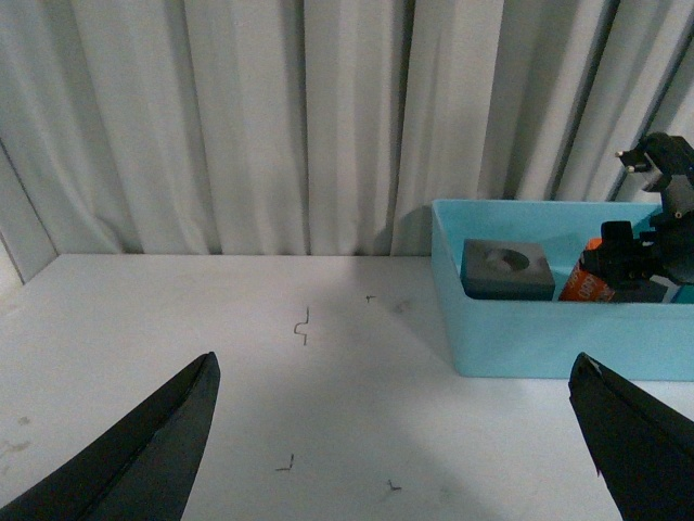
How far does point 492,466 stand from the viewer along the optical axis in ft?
1.193

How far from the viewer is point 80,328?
518 millimetres

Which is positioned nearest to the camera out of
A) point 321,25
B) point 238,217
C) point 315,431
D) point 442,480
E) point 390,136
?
point 442,480

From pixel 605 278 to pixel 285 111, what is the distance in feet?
1.329

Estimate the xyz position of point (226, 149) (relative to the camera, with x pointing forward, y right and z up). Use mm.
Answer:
(561, -157, 153)

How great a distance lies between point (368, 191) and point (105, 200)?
37.6cm

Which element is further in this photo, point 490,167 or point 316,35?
point 490,167

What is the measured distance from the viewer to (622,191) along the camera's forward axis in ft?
1.975

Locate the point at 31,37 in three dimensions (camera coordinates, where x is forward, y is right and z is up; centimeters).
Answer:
(49.2, -36.0, 26.3)

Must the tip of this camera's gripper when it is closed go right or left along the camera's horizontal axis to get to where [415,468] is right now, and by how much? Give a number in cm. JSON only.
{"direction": "right", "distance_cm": 4.9}

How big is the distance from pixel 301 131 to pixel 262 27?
0.417 ft

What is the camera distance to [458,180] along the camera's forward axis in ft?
1.915

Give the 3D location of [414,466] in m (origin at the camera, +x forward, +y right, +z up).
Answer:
(0.365, 0.058, -0.169)

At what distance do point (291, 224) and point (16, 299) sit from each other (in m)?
0.375

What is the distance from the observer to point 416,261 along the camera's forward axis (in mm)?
649

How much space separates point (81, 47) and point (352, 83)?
1.059ft

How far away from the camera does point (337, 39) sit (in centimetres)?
48.5

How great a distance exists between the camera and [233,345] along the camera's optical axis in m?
0.495

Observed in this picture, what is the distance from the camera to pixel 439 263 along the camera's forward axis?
535mm

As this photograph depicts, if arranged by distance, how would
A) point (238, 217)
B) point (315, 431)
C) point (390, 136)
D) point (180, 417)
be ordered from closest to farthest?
point (180, 417) → point (315, 431) → point (390, 136) → point (238, 217)

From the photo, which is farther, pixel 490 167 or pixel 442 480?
pixel 490 167

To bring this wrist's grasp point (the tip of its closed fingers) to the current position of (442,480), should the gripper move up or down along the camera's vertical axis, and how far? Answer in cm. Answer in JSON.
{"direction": "down", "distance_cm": 15.4}

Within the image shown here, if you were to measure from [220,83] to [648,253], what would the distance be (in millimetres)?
482

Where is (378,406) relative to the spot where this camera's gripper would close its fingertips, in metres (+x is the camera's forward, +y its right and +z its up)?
(0.318, 0.022, -0.114)

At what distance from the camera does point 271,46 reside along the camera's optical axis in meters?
0.502

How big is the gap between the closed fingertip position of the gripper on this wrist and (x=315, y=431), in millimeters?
323
